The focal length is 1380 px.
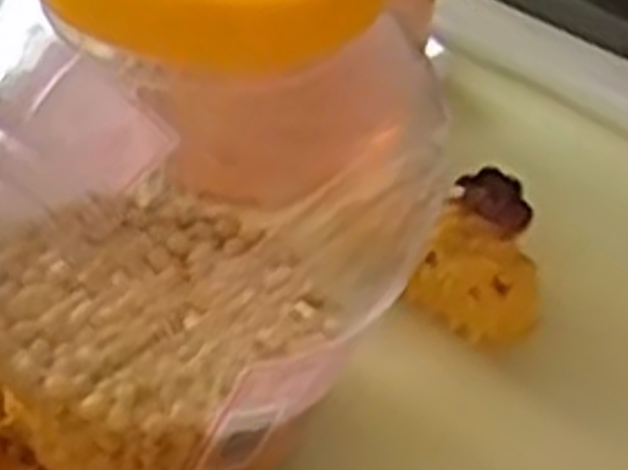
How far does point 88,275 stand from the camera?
431mm

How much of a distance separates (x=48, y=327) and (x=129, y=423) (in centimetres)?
4.8

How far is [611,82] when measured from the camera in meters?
0.631

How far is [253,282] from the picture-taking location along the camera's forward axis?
0.456m

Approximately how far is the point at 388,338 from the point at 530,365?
0.172ft

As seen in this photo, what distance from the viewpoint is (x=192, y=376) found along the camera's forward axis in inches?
16.04

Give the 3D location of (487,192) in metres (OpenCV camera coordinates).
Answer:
(0.064, -0.016, 0.524)

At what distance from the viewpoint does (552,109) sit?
62.0 cm

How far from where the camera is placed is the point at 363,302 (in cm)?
45.1

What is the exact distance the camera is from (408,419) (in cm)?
48.6

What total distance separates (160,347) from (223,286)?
0.153ft

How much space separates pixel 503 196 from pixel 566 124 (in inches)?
4.25

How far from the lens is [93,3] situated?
0.334 m

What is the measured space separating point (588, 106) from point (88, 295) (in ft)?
0.919

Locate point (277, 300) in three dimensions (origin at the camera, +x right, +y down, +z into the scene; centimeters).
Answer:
(-1.2, 2.1, 45.2)

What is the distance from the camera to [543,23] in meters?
0.674

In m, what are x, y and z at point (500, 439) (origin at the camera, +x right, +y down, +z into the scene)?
(0.065, 0.072, 0.489)
